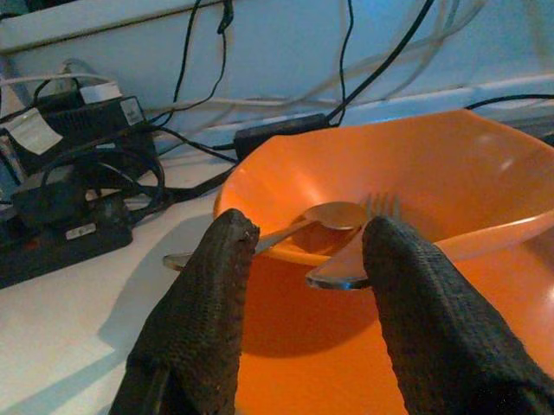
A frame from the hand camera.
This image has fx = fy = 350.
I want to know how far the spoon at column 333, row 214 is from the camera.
~0.256 metres.
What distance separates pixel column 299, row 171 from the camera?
~0.282 metres.
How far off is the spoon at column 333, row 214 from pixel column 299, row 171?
~0.049 metres.
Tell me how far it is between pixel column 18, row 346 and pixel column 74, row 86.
~0.435 metres.
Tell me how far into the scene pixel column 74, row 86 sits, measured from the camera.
~0.532 metres.
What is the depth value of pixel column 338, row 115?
~0.495 metres.
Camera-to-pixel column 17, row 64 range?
~0.547 metres.
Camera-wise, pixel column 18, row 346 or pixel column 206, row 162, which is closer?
Pixel column 18, row 346.
